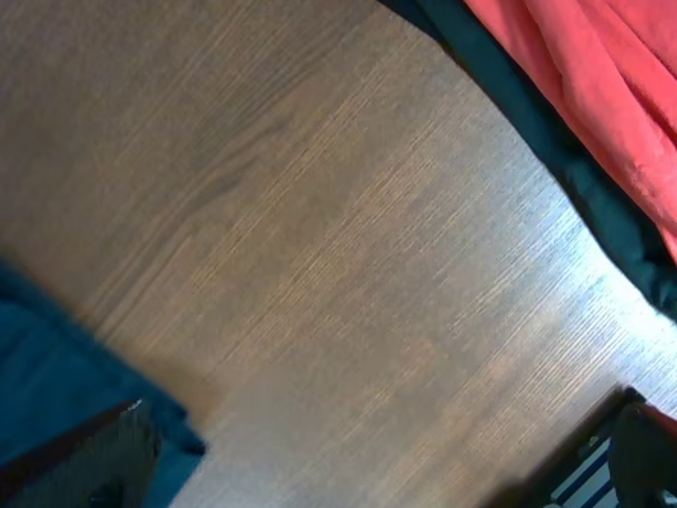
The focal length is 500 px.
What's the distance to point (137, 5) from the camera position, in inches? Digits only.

12.7

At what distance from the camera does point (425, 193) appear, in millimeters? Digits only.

338

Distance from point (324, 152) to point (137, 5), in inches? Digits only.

5.9

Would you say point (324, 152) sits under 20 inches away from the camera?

Yes

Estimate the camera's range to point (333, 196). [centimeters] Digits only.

34.1

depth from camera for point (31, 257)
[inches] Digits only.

14.1

